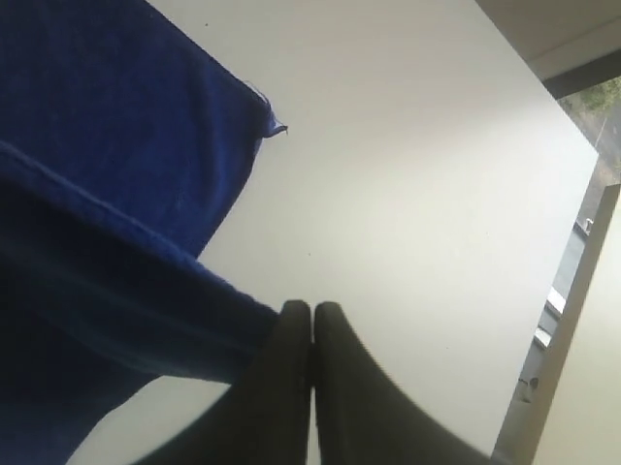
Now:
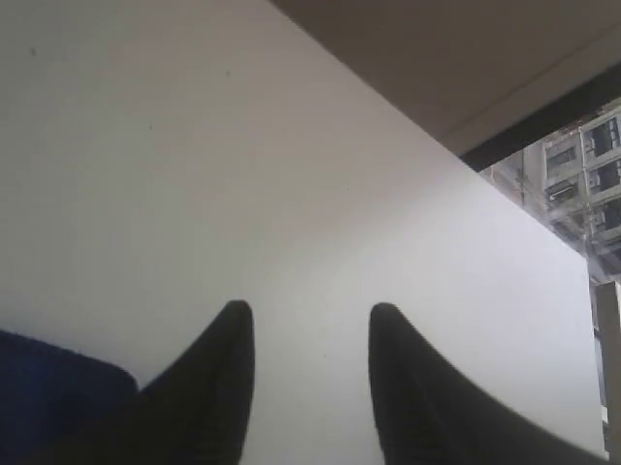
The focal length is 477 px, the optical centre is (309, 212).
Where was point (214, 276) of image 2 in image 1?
[325, 65]
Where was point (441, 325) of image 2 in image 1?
[457, 143]
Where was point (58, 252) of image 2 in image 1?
[253, 26]
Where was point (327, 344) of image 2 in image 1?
[380, 125]
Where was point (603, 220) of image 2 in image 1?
out of view
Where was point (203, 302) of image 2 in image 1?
[317, 76]
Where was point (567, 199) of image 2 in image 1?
out of view
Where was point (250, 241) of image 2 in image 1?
[348, 53]
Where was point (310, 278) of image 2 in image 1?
[379, 86]
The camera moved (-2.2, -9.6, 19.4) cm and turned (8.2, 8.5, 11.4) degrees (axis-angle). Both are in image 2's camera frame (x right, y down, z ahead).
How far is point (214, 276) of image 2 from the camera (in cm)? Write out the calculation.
Match in image 1: (325, 65)
Lens distortion: small
Corrected for the turn = (325, 65) rotated by (-8.2, -8.5, -11.4) degrees = (233, 142)
Parallax in y = 142 - 276 = -134 px
Pixels from centre = 142 - 212 = -70 px
Depth = (focal length * move down - pixels from centre * move ahead) / parallax = (477 * (-9.6) - (-70) * 19.4) / (-134) = (-4579.2 - (-1358)) / (-134) = -3221.2 / (-134) = 24.0 cm
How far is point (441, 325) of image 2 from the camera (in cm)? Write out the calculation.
Match in image 1: (457, 143)
Lens distortion: small
Corrected for the turn = (457, 143) rotated by (-8.2, -8.5, -11.4) degrees = (372, 193)
Parallax in y = 193 - 325 = -132 px
Pixels from centre = 193 - 212 = -19 px
Depth = (focal length * move down - pixels from centre * move ahead) / parallax = (477 * (-9.6) - (-19) * 19.4) / (-132) = (-4579.2 - (-368.6)) / (-132) = -4210.6 / (-132) = 31.9 cm
